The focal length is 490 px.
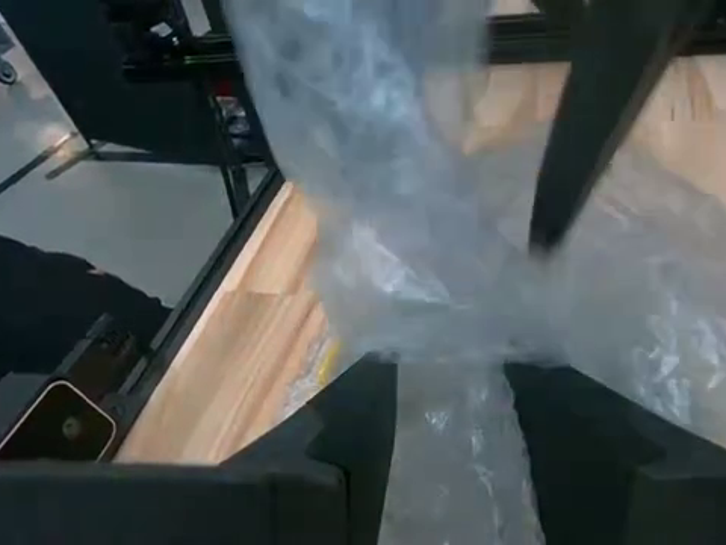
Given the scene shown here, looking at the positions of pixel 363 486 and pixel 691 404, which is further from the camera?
pixel 691 404

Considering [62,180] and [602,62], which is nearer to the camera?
[602,62]

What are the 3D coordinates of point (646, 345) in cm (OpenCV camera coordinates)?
(12.9, 3.3, 21.1)

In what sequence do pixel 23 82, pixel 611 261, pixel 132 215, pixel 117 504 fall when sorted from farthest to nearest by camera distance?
pixel 23 82 > pixel 132 215 > pixel 611 261 > pixel 117 504

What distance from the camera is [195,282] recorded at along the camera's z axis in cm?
31.9

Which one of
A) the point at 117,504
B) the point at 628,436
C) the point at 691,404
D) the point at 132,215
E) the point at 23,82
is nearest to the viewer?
the point at 117,504

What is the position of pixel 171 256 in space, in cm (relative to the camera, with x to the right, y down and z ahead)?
(-63.2, -5.3, 168.4)

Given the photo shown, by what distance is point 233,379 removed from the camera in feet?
0.847

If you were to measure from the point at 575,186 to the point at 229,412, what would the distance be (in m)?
0.208

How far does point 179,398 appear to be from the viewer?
0.255 metres

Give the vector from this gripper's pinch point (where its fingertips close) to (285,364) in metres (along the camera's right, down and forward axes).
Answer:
(-0.060, 0.028, 0.151)

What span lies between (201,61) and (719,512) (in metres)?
0.630

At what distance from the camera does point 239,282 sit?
1.027 feet

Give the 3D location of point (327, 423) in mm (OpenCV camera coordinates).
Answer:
(-5, 21, 67)

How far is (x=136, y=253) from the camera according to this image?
5.670 ft

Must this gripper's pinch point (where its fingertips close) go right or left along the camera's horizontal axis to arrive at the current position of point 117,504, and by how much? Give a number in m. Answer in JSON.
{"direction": "left", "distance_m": 0.037}

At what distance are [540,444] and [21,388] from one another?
211 millimetres

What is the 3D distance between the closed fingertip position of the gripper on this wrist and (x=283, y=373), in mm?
162

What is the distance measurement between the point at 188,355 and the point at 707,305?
269mm

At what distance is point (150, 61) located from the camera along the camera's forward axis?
0.588m

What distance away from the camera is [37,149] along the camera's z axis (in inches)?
95.72

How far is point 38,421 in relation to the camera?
20.3 cm

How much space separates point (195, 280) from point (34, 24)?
214.3 centimetres

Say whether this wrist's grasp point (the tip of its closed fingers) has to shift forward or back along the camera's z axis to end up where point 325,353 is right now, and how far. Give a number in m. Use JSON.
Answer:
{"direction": "forward", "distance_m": 0.150}

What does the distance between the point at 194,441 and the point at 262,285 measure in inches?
4.02

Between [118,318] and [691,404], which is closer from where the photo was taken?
[691,404]

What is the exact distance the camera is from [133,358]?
26.8cm
